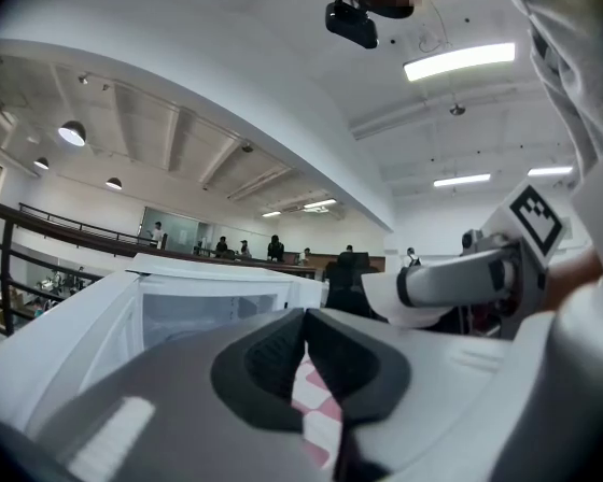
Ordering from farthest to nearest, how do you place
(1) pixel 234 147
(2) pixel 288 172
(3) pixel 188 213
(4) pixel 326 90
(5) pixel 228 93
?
(3) pixel 188 213
(2) pixel 288 172
(1) pixel 234 147
(4) pixel 326 90
(5) pixel 228 93

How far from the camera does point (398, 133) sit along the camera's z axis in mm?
2465

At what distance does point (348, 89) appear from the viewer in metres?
1.873

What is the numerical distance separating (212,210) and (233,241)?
144.5cm

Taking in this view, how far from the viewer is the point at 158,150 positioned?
11.373ft

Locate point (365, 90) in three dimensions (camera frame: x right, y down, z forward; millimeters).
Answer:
(1012, -2324, 1832)

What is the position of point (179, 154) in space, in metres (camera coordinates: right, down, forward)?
(-3.748, -2.580, 3.849)

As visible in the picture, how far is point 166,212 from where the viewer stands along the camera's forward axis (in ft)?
15.199

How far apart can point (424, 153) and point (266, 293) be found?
163.58 inches

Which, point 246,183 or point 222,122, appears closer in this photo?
point 222,122

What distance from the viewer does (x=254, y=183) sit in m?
5.077

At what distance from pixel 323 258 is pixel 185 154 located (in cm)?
548.4

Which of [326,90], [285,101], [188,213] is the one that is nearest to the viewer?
[285,101]

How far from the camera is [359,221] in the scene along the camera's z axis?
5.110m

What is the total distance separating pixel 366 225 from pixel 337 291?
3.935 meters

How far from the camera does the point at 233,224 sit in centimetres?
597.2

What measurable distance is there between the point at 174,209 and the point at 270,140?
5.327 metres

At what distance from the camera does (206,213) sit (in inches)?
215.39

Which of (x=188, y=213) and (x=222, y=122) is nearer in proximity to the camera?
(x=222, y=122)

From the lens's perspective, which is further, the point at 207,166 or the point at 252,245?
the point at 252,245

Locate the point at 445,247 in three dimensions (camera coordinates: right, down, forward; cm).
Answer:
(381.4, 25.6, 350.7)

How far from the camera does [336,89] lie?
1.908 m

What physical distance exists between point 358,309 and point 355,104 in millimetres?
3017
